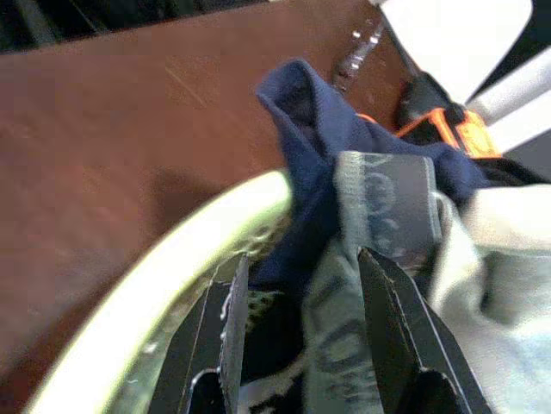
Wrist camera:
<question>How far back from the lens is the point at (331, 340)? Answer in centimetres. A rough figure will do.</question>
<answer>12 centimetres.</answer>
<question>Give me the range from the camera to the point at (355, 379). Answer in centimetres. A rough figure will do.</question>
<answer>Looks like 11 centimetres.</answer>
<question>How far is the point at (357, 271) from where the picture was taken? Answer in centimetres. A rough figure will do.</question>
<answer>I'd say 11 centimetres.</answer>
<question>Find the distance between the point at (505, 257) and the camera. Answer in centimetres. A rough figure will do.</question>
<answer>11 centimetres.</answer>
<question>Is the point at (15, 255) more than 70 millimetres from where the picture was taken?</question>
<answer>yep</answer>
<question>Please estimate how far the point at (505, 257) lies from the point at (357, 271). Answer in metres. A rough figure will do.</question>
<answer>approx 0.05 metres</answer>
